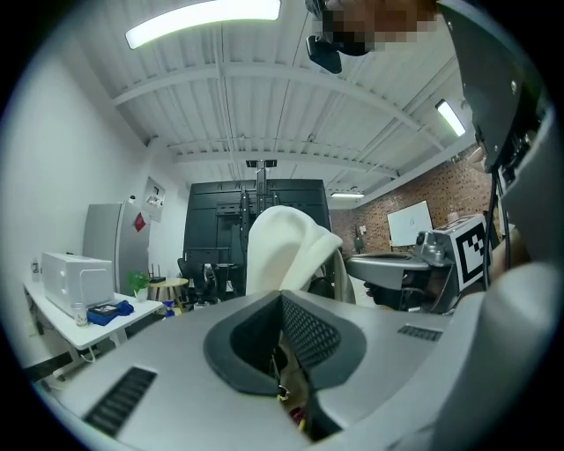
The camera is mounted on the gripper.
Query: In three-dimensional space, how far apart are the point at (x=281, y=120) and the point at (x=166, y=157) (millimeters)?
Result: Around 2454 mm.
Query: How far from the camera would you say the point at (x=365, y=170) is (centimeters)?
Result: Roughly 338.1 cm.
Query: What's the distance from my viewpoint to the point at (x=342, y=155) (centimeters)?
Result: The depth is 309.4 cm.
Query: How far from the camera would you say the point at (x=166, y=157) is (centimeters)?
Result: That's 209.1 cm.
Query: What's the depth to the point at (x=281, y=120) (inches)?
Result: That's 80.6 in.
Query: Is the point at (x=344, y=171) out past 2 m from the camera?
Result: Yes
